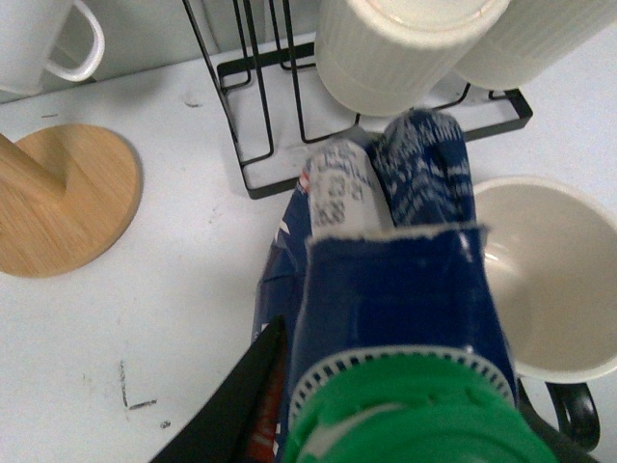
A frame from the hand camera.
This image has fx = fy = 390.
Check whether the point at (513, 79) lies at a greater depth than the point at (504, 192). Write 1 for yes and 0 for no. 1
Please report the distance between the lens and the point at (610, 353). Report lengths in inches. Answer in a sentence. Its depth is about 6 inches.
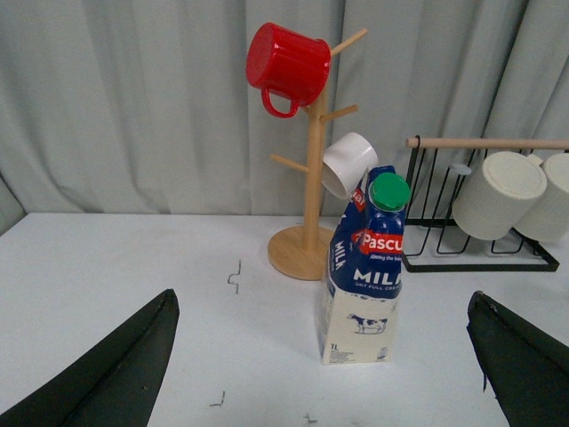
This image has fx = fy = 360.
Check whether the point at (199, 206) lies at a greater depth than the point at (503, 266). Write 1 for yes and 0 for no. 1
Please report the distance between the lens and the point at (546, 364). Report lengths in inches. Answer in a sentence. Its depth is about 3 inches.
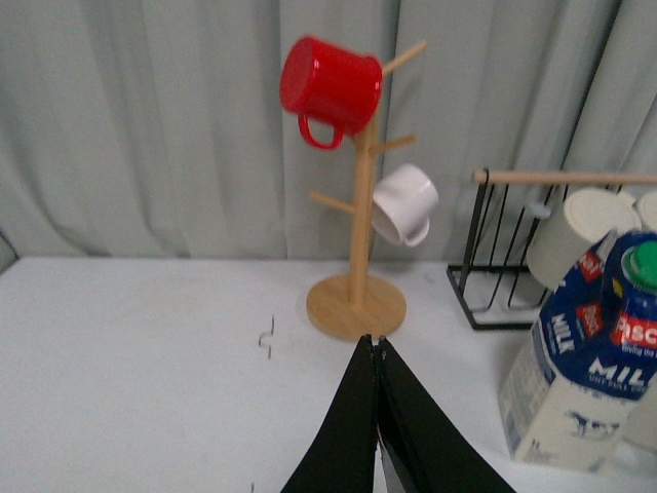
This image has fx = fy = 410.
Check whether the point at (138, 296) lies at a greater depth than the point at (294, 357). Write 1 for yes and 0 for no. 1
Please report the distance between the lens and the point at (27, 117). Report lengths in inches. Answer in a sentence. Its depth is about 19 inches.
